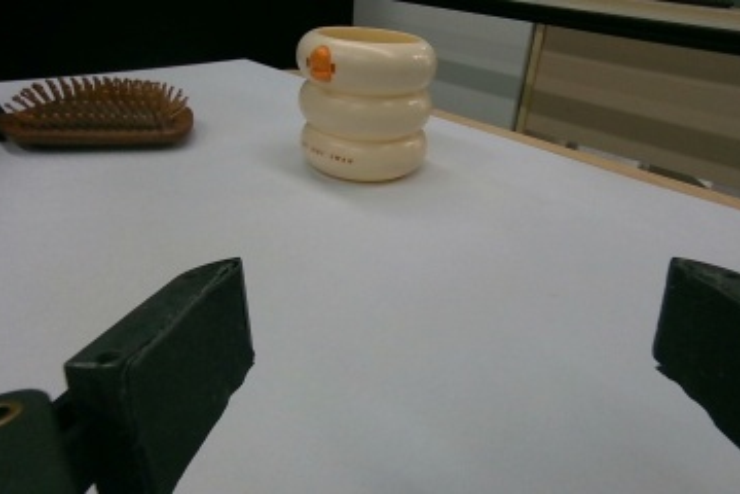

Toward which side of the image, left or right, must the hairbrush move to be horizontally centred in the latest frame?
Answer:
right
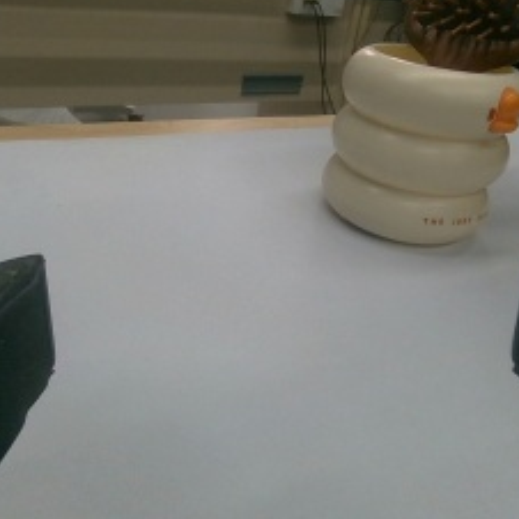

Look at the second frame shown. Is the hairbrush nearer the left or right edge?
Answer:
right
